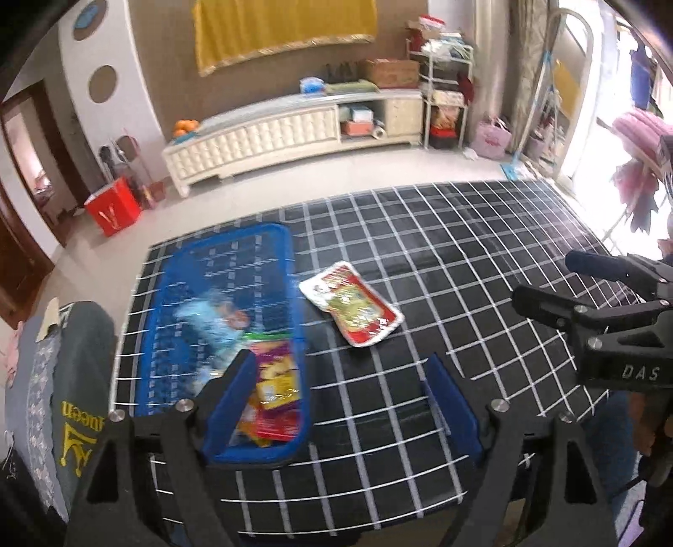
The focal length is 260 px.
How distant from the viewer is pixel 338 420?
28.2 centimetres

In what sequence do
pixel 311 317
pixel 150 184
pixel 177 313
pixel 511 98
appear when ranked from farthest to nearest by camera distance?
pixel 150 184
pixel 511 98
pixel 311 317
pixel 177 313

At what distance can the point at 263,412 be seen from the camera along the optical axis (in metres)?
0.25

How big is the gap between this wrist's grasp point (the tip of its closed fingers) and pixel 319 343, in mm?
224

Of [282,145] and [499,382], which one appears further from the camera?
[282,145]

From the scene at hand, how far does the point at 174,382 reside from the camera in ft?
0.79

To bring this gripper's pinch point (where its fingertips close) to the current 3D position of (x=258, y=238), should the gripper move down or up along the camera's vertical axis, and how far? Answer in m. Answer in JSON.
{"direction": "up", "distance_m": 0.092}

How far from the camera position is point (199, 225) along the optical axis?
4.203ft

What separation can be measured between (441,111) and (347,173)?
0.83 metres

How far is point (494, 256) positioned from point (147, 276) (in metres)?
0.72

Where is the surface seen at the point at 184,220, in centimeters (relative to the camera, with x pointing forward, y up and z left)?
(133.2, 37.8, 95.9)

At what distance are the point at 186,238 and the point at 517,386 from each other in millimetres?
697

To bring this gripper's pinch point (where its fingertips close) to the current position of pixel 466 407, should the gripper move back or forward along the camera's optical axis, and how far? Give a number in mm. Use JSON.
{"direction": "back", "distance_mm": 58}

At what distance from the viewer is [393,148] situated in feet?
5.29

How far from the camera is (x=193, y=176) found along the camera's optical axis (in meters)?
1.42

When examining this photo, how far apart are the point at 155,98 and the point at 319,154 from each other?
1369 mm

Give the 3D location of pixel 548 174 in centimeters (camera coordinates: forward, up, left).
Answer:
(139.8, 84.6, -162.5)

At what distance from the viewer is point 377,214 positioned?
0.50 meters

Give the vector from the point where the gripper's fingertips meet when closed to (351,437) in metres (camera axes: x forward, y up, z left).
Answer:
(0.137, -0.149, -0.013)

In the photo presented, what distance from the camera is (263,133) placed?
134.2 centimetres

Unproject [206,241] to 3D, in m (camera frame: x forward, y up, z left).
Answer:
(0.303, 0.054, 0.177)

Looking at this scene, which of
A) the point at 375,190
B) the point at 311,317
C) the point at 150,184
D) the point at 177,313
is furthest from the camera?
the point at 150,184

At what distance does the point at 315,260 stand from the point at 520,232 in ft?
1.44

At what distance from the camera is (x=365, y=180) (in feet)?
4.53

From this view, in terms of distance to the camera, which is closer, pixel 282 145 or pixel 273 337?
pixel 273 337

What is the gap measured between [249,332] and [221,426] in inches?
11.35

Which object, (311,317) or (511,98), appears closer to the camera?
(311,317)
